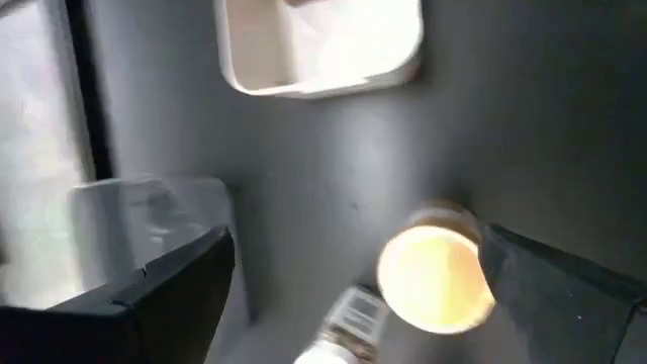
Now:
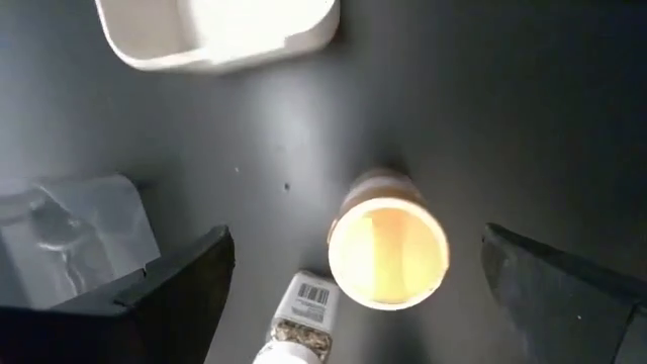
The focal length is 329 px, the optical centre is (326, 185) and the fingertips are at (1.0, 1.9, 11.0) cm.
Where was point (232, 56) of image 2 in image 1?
[322, 88]
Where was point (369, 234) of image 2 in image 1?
[420, 259]
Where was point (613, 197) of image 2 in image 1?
out of view
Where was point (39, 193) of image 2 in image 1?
[158, 185]
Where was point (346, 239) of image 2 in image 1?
[398, 261]
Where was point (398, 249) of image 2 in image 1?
[446, 276]
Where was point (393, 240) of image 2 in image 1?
[442, 267]
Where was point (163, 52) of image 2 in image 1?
[268, 84]
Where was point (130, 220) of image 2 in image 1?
[219, 218]
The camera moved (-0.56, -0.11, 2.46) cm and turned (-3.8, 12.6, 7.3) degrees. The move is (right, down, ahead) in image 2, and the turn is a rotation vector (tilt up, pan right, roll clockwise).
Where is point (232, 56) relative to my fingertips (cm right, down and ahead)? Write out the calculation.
Match in image 1: (322, 88)
Lens distortion: small, but the parallax is too slight for a reliable depth
Estimated depth ~ 20.9 cm
Right of the camera ~ -6.1 cm
Down from the camera ~ -8.3 cm
Offset = (right, down, depth) - fingertips = (-6.1, -8.3, 20.9) - (1.0, 1.9, 11.0) = (-7.1, -10.2, 9.9) cm
Would the fingertips close on that exact spot? no
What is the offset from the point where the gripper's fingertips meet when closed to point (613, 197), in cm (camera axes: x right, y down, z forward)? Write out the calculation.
Match in image 1: out of view, so can't triangulate
Estimated depth ~ 25.1 cm
Right of the camera ~ 22.2 cm
Down from the camera ~ 1.0 cm
Offset = (right, down, depth) - fingertips = (22.2, 1.0, 25.1) - (1.0, 1.9, 11.0) = (21.2, -0.9, 14.1) cm
Would the fingertips close on that exact spot? no
